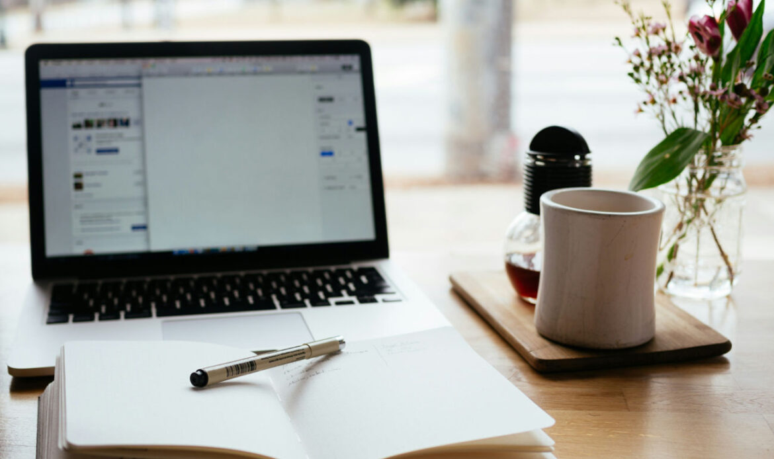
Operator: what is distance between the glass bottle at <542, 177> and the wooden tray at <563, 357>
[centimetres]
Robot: 16.0 cm.
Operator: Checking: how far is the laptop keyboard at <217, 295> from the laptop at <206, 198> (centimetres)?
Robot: 10.3 cm.
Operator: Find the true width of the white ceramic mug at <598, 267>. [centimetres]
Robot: 8.1 cm.
